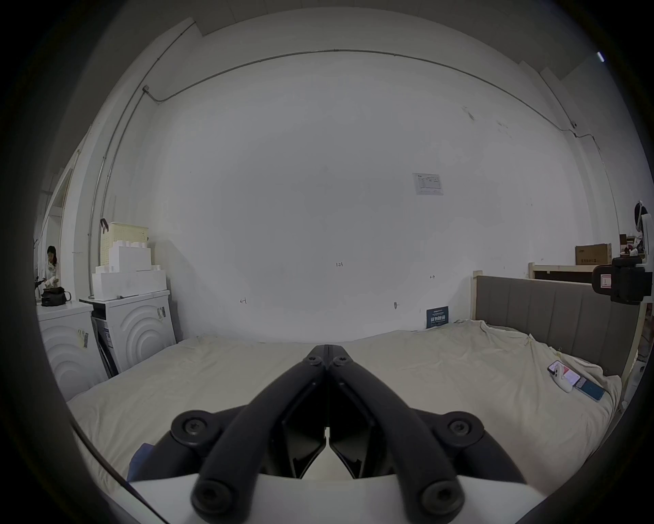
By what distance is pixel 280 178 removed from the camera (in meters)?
1.188

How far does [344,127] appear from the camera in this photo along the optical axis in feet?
3.864

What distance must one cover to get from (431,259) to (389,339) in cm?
58.2

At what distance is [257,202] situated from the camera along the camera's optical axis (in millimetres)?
1191

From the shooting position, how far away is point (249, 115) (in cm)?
120.0

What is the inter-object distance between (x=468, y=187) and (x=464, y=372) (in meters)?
1.288

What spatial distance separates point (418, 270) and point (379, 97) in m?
1.412

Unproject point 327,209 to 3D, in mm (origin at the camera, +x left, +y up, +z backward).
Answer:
(3, 330, -1178)

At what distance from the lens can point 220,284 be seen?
1.191m

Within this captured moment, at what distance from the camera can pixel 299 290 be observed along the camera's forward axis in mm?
1176

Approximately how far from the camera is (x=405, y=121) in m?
1.163

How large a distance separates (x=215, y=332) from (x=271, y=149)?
4.499 ft

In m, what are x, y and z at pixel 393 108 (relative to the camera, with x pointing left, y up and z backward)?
(-0.527, 1.229, -1.165)

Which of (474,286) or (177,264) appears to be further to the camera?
(177,264)

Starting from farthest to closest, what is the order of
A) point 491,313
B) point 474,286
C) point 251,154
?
point 251,154, point 474,286, point 491,313

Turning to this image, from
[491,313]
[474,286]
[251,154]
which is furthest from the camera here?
[251,154]

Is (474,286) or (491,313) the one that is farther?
(474,286)

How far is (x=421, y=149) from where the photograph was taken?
45.69 inches

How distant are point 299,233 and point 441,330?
3.525 ft

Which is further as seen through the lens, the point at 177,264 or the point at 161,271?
the point at 177,264

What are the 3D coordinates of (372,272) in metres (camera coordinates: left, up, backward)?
(-0.274, -0.059, -1.168)

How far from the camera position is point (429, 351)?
0.791m

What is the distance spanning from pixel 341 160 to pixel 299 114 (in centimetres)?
54.6
